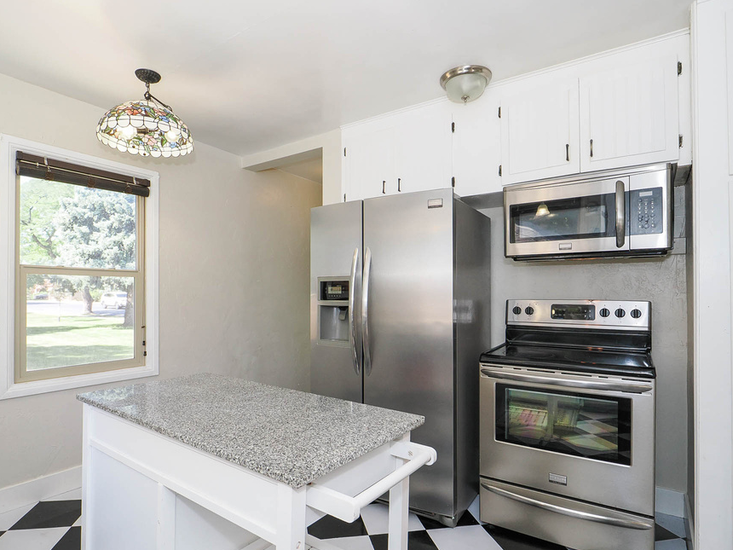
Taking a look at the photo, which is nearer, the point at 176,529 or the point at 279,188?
the point at 176,529

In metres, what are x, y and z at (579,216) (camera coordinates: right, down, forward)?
(1.06, -0.29, 2.16)

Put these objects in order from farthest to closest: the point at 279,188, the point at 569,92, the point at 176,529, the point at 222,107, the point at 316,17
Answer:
1. the point at 279,188
2. the point at 222,107
3. the point at 569,92
4. the point at 316,17
5. the point at 176,529

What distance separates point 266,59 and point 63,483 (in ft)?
8.84

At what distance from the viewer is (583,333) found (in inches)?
92.8

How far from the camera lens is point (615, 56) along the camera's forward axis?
2.13 metres

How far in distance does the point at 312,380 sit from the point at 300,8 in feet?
6.19

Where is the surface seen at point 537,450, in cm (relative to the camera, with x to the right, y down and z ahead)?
(81, 83, 200)

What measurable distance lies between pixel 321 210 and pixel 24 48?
165 centimetres

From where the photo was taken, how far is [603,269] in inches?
95.5

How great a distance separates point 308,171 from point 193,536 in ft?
11.3

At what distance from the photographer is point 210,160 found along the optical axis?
333 centimetres

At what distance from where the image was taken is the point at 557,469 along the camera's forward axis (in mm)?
1947

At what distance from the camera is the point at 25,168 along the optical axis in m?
2.30

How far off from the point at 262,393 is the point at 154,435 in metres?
0.39

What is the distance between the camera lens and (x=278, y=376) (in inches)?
151

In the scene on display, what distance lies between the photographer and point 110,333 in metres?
2.72

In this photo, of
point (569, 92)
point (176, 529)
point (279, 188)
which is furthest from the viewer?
point (279, 188)

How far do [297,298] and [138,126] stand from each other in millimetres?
2459

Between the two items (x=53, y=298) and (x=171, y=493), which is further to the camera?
(x=53, y=298)

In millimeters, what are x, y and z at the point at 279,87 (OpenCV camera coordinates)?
(-501, -1073, 2442)

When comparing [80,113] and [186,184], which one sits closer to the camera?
[80,113]

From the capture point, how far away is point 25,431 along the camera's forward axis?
2295 millimetres
